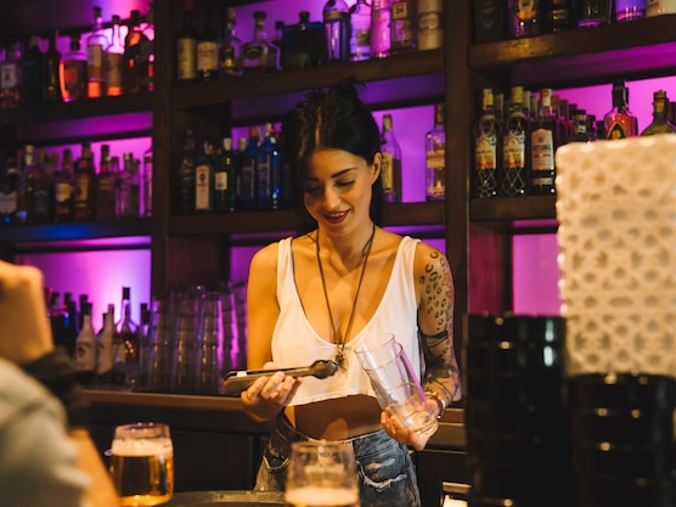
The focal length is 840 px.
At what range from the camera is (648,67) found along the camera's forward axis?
254 cm

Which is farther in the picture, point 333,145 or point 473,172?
point 473,172

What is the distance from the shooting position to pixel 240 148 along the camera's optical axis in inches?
117

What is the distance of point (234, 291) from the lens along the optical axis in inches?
116

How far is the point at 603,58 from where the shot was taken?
2431 millimetres

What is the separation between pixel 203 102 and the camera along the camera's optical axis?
2974mm

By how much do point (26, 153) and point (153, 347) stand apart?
108 cm

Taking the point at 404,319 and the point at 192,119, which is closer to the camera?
the point at 404,319

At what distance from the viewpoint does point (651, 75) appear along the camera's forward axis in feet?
8.54

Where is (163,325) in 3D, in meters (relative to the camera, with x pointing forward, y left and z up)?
(2.97, 0.62, -0.25)

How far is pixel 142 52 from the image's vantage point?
3195 mm

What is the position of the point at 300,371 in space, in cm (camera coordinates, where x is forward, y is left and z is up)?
(161, 7, -23)

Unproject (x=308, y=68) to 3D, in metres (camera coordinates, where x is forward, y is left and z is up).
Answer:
(2.76, 0.10, 0.61)

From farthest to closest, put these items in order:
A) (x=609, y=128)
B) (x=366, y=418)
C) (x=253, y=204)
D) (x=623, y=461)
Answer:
(x=253, y=204) → (x=609, y=128) → (x=366, y=418) → (x=623, y=461)

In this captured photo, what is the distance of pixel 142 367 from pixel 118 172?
79 cm

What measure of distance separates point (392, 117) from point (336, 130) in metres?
1.08

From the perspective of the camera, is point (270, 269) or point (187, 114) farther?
point (187, 114)

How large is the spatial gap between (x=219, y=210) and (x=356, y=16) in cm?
82

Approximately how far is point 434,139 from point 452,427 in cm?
92

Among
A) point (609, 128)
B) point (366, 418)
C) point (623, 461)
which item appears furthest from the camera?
point (609, 128)

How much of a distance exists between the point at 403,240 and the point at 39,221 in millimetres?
1853

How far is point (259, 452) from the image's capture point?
8.82ft

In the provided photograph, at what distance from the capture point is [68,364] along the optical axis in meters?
0.77
